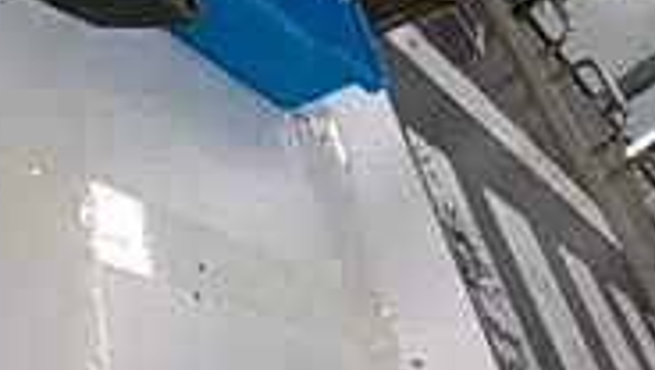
Pixel (329, 197) is how far from the camera, in m?
Answer:
The range from the camera to pixel (329, 197) is 0.592 meters.
I need to know which is nearer the camera, pixel (400, 147) or pixel (436, 97).
Answer:
From the camera's viewpoint, the closer of pixel (400, 147) and pixel (436, 97) is pixel (400, 147).
Could you estimate how far pixel (617, 229) is from the camera, in m?
Answer:
The depth of pixel (617, 229) is 7.021 meters.
How much more distant than pixel (183, 275) is pixel (421, 72), in m?
Answer:
With pixel (183, 275) set to zero depth, pixel (421, 72) sits at 4.106 meters.
